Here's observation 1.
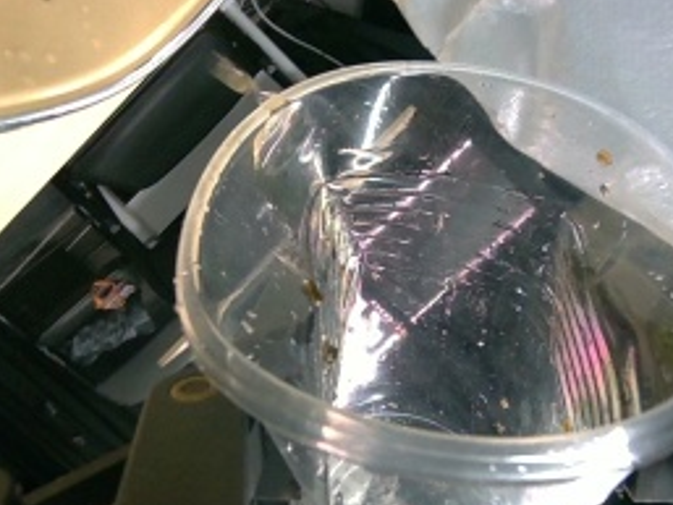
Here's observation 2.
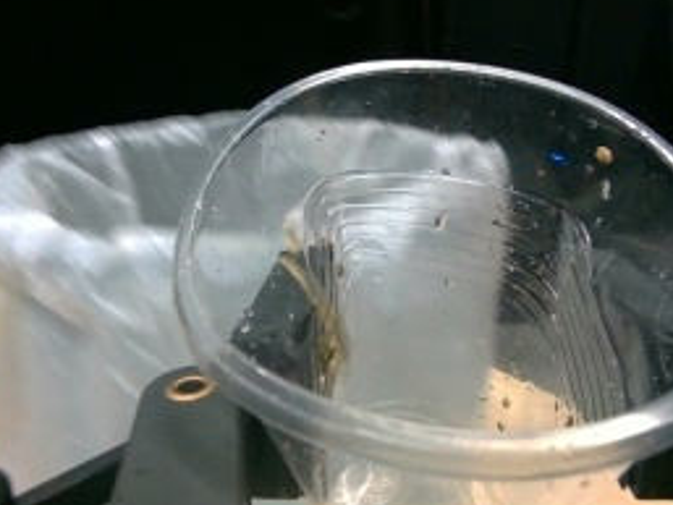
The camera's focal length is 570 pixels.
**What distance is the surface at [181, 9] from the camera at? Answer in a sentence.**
The surface at [181, 9] sits 1.284 m from the camera.

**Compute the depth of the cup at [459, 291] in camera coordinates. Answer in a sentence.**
Seen from the camera, the cup at [459, 291] lies at a depth of 0.145 m.

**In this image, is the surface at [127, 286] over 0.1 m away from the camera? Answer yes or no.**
Yes.

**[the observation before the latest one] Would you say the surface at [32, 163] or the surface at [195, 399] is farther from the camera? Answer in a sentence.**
Of the surface at [32, 163] and the surface at [195, 399], the more remote from the camera is the surface at [32, 163].

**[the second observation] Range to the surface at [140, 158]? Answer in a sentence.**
The depth of the surface at [140, 158] is 0.347 m.

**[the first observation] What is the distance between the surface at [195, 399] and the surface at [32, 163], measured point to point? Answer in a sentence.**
The vector from the surface at [195, 399] to the surface at [32, 163] has a length of 0.340 m.

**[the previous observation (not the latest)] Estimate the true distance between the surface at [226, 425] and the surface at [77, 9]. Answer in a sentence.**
In the real scene, the surface at [226, 425] and the surface at [77, 9] are separated by 0.297 m, point to point.

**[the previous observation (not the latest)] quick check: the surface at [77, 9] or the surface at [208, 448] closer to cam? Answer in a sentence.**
Weighing the surface at [77, 9] against the surface at [208, 448] for camera distance, the nearer is the surface at [208, 448].

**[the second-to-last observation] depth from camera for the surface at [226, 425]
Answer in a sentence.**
Measured from the camera, the surface at [226, 425] is 0.070 m away.

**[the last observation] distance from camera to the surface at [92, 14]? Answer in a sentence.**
From the lens, the surface at [92, 14] is about 1.179 m away.

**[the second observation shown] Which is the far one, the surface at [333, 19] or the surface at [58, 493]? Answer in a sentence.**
Checking the surface at [333, 19] against the surface at [58, 493], the farther from the camera turns out to be the surface at [333, 19].

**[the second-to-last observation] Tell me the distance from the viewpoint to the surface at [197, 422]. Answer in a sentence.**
Relative to the camera, the surface at [197, 422] sits at a depth of 0.070 m.

